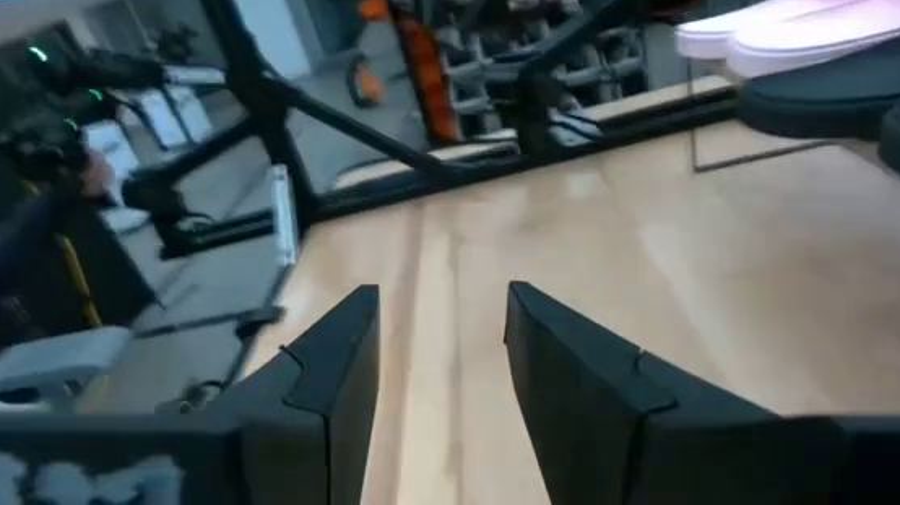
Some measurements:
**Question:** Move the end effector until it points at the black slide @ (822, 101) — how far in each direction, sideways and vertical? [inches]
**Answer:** right by 9.1, then up by 0.5

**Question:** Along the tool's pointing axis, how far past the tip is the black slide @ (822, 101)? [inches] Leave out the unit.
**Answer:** 7.8

